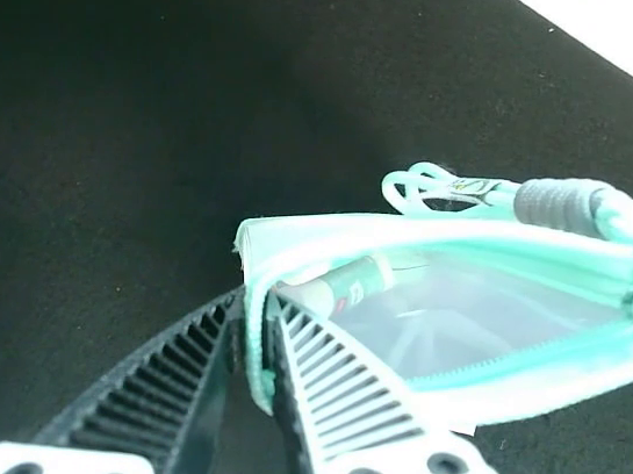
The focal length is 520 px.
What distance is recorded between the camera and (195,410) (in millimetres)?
96

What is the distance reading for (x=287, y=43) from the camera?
0.978 ft

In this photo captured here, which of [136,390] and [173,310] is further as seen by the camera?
[173,310]

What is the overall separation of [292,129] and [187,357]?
205mm

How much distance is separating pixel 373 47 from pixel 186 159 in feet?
0.413

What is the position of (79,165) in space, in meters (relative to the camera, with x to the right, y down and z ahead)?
(-0.126, -0.038, 0.277)

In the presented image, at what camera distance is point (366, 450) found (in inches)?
3.11

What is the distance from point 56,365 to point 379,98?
22.7 centimetres

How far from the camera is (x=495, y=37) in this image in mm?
318

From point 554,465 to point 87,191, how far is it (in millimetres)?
299

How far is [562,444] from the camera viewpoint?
0.995 feet

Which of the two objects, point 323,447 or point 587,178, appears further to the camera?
point 587,178

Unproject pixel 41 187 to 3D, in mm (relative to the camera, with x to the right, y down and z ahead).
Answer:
(-145, -26, 273)

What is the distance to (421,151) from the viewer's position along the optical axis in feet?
0.999

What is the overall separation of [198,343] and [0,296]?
201 millimetres

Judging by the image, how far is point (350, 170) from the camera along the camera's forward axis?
0.297m

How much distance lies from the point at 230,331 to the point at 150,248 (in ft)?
0.550

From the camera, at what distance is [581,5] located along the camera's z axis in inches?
12.88

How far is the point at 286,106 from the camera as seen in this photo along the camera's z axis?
29.5cm

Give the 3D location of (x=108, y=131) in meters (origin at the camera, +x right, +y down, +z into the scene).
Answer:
(-0.112, -0.057, 0.280)

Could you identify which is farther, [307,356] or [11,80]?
[11,80]
